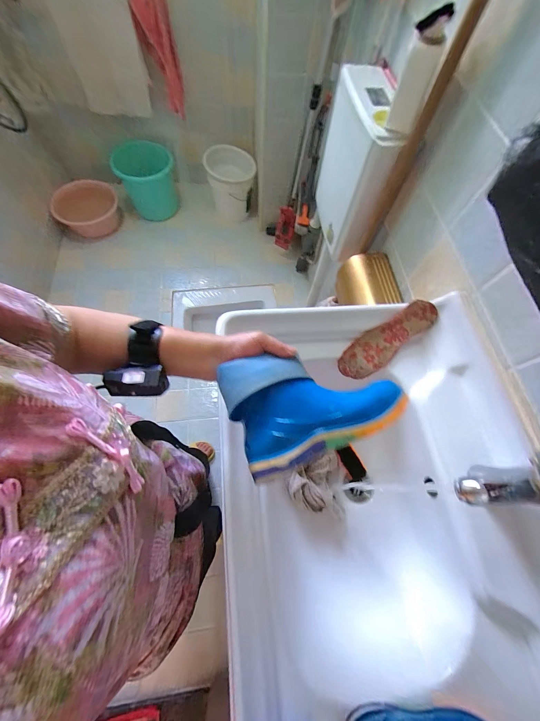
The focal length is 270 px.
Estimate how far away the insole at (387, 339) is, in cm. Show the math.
Edges: (341, 374), (433, 304)
True size ≈ 23.0 cm
Size in pixels = √((433 − 341)² + (374 − 304)²) = 116 px
Depth = focal length × true size ÷ size in pixels = 270 × 23.0 ÷ 116 = 53.5 cm
